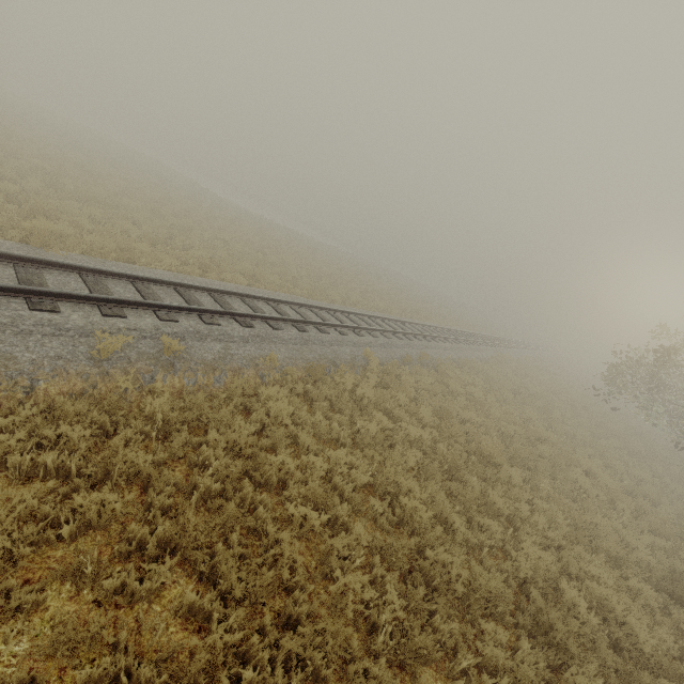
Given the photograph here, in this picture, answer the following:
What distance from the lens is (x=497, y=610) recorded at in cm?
495

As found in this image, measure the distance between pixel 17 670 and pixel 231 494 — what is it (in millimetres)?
2472

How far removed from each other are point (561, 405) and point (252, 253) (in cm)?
2063

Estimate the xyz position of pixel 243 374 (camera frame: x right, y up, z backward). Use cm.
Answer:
(-226, -74, -780)

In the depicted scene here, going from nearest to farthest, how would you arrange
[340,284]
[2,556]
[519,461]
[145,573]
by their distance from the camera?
[2,556]
[145,573]
[519,461]
[340,284]

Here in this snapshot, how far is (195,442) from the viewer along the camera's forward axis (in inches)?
226

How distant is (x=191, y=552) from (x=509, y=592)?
501 centimetres

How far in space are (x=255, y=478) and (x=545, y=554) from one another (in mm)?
5737

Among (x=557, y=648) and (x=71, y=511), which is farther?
(x=557, y=648)

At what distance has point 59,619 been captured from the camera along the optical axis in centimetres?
301

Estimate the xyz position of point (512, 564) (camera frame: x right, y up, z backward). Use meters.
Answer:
(3.35, -4.38, -6.72)

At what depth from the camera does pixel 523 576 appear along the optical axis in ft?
19.7

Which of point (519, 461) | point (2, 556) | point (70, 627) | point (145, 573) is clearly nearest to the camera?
point (70, 627)

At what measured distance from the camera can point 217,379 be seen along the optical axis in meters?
7.27

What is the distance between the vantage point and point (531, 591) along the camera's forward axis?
19.9 feet

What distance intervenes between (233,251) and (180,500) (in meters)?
15.8

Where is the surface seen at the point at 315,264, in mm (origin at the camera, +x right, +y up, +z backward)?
(-2024, 5990, -26438)

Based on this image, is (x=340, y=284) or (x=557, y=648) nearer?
(x=557, y=648)

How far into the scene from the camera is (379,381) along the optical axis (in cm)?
1150

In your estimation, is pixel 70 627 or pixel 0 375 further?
pixel 0 375

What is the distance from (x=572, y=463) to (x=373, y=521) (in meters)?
9.91

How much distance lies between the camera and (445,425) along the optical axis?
10594 millimetres

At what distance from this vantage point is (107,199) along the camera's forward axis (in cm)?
1608
